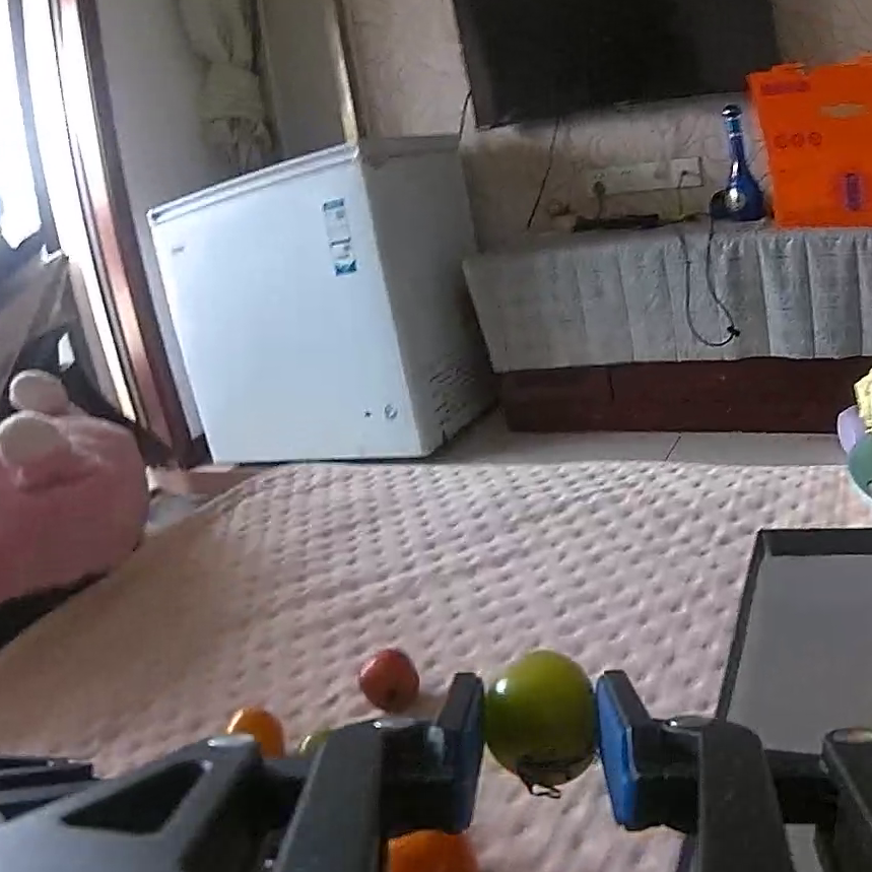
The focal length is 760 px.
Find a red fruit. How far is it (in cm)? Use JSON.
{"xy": [390, 680], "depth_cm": 36.8}
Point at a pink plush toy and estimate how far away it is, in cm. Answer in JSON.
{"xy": [41, 501], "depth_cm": 50.8}
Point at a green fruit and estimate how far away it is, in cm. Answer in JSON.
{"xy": [542, 703], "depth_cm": 13.3}
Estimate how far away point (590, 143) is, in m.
2.08
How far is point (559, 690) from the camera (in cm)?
13.5
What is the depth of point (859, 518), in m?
0.46
